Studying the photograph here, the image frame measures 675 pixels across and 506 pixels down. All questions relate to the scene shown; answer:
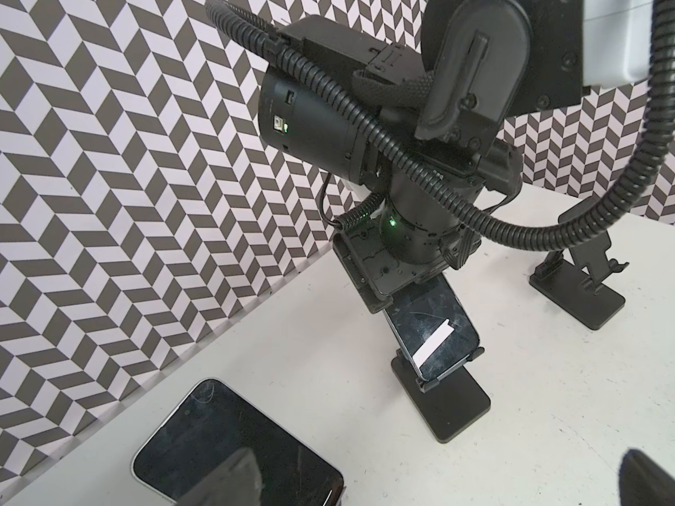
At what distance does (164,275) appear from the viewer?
521mm

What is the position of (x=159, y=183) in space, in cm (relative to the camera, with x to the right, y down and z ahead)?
(-19.5, -7.5, 48.0)

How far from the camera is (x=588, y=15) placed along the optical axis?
0.118 m

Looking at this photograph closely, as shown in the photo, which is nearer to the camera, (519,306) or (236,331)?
(519,306)

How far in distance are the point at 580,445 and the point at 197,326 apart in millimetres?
501

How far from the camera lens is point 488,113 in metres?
0.141

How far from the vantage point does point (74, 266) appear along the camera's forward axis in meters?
0.460

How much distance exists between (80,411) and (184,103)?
36.1 centimetres

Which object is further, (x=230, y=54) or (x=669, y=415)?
(x=230, y=54)

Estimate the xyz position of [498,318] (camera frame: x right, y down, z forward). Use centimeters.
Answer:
(21.1, 8.0, 43.8)

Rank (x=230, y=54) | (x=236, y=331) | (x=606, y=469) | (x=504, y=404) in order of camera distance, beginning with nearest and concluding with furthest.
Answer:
(x=606, y=469), (x=504, y=404), (x=230, y=54), (x=236, y=331)

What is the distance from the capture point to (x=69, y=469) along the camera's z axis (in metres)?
0.469

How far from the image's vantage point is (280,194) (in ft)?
1.927

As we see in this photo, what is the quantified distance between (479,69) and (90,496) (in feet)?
1.706

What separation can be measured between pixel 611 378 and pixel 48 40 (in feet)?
2.034

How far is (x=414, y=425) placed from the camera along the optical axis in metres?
0.376

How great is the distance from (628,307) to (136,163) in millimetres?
604

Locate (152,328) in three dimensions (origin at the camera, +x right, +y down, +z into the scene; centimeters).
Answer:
(-22.6, 9.1, 53.4)

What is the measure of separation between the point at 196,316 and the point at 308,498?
0.325 meters

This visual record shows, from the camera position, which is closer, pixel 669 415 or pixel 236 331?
pixel 669 415

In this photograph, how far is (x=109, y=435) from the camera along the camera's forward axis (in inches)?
19.16

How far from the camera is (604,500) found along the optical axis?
0.902 ft

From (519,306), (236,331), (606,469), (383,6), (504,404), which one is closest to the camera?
(606,469)
